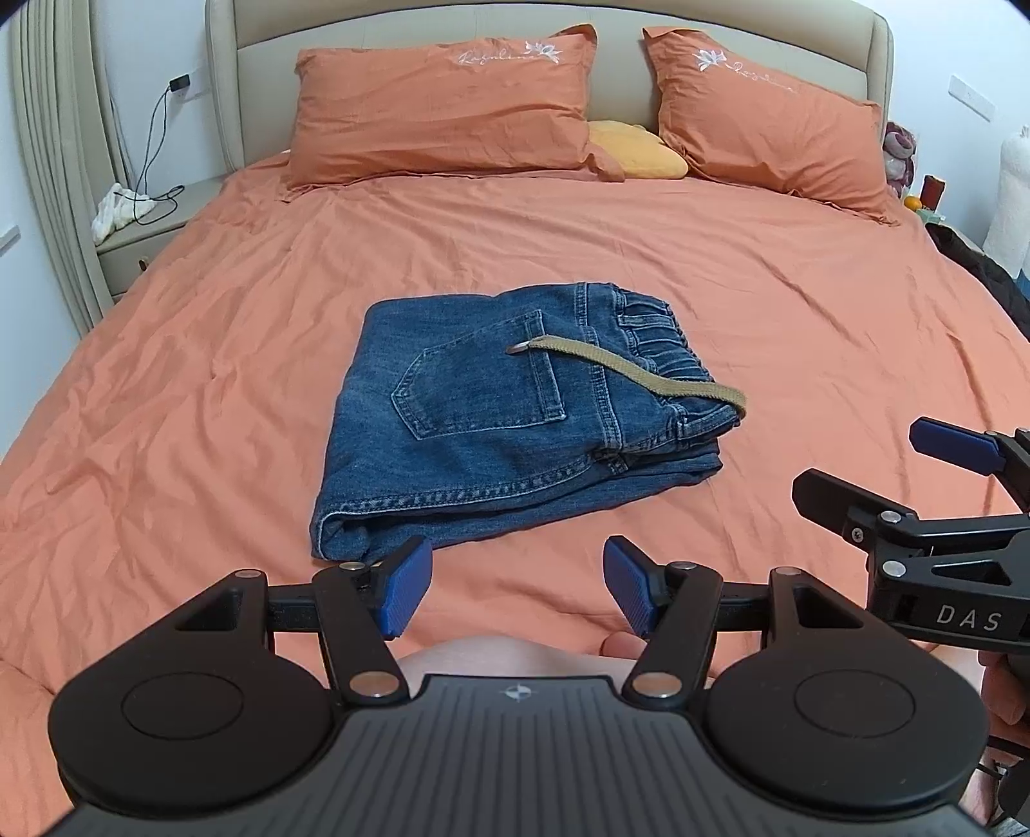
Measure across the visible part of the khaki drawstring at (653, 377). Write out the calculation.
Real span ≈ 18.9 cm
Edge pixels: (526, 341), (746, 404)
Apparent span = √((746 - 526)² + (404 - 341)²) = 229 px
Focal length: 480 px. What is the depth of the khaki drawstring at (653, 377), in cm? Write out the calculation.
Distance = focal length · real span / apparent span = 480 · 18.9 / 229 = 39.6 cm
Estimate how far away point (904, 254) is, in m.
0.752
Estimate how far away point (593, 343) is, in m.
0.394
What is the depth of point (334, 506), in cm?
29.6
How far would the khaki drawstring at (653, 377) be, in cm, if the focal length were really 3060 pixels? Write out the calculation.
Distance = focal length · real span / apparent span = 3060 · 18.9 / 229 = 252.6 cm
